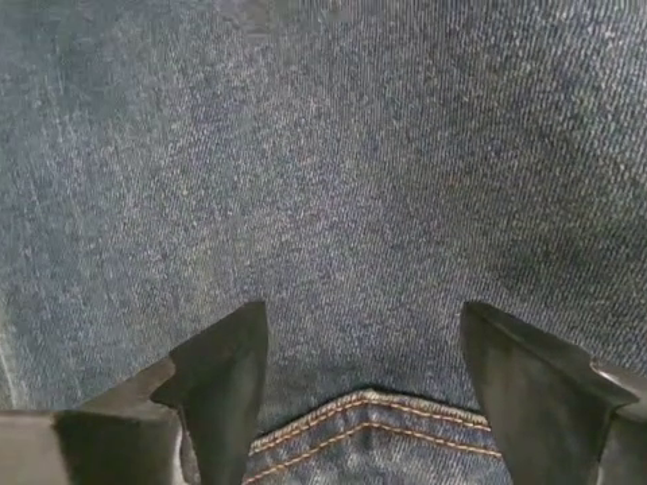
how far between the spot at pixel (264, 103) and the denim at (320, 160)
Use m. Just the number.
0.023
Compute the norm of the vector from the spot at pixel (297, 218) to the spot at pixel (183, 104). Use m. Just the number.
0.049
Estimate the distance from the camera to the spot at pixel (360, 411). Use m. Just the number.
0.118
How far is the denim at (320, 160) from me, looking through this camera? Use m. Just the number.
0.120
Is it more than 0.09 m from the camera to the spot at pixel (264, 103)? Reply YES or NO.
YES
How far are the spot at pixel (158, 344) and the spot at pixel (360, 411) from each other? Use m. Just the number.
0.067
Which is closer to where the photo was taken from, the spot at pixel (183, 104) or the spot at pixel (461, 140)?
spot at pixel (461, 140)
